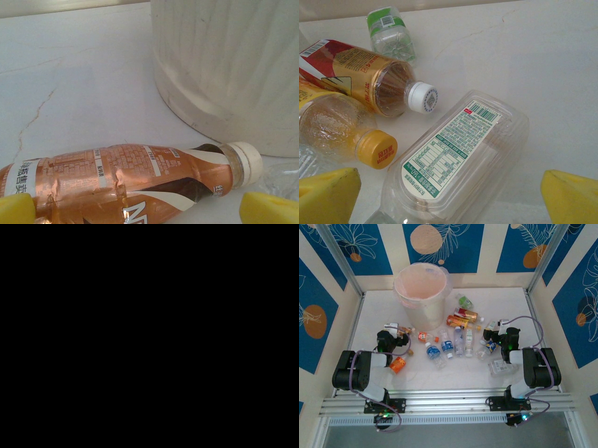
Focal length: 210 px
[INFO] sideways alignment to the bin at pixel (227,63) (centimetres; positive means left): -5.6
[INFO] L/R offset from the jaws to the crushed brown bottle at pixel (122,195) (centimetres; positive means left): 0.7
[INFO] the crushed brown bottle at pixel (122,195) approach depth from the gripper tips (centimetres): 0.9
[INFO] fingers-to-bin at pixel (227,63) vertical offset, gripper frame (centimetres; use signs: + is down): -5.2
